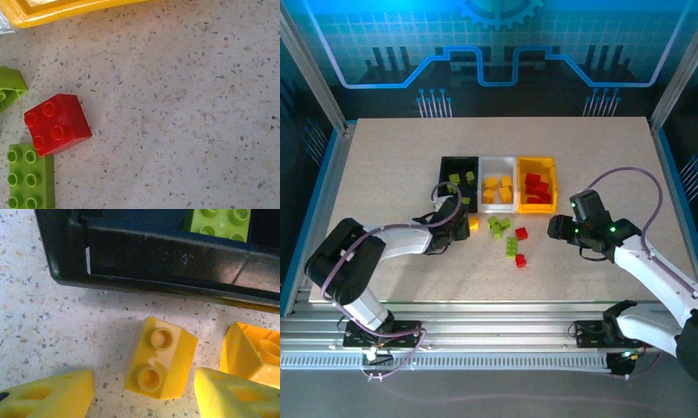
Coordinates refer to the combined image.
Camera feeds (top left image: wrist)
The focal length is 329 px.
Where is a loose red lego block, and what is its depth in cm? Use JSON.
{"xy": [57, 124], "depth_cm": 20.6}
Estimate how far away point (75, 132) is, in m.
0.205
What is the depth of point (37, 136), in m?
0.208
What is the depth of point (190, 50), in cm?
19.9
